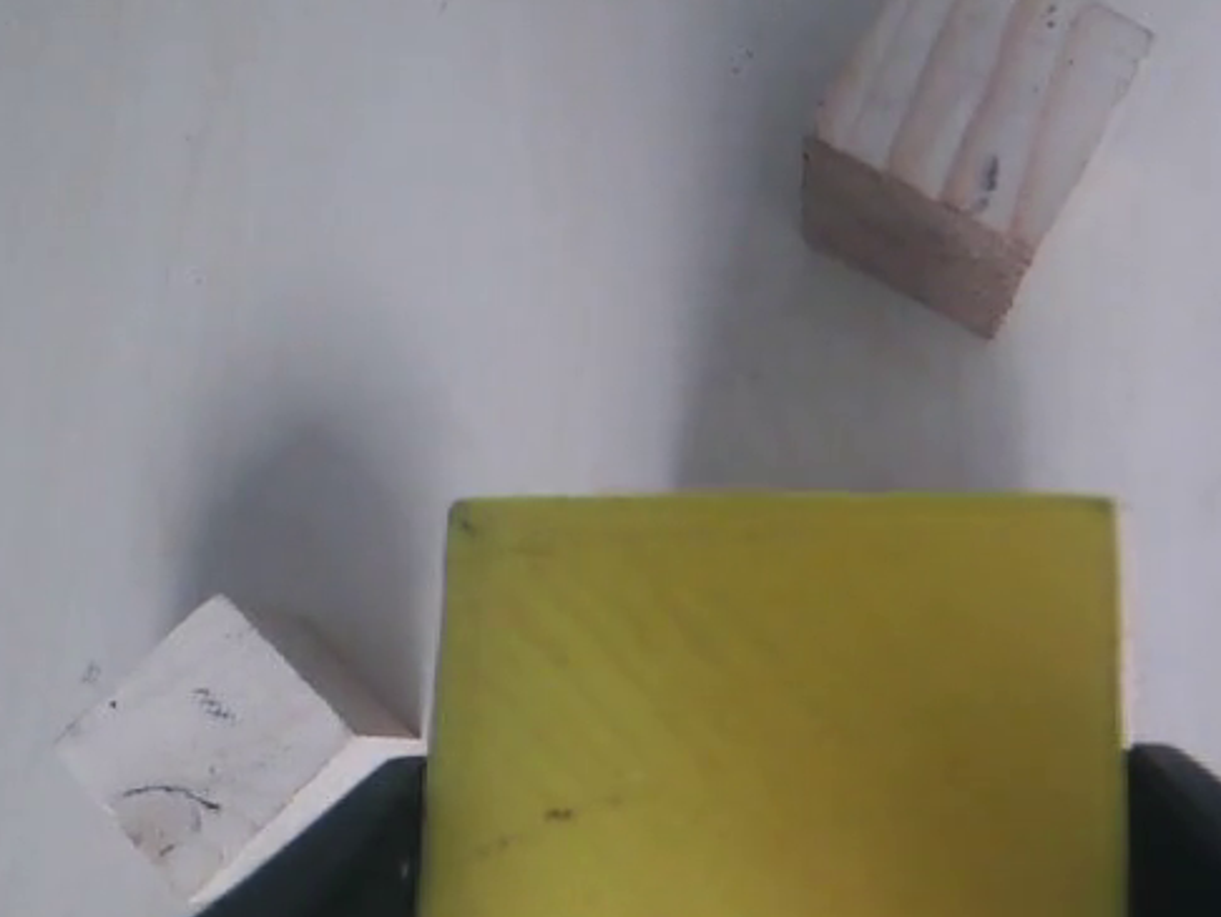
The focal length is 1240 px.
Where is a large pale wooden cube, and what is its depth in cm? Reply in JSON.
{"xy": [960, 126], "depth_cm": 23.4}
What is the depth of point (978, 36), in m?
0.237
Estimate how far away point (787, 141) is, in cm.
28.8
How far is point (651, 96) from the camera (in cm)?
29.2
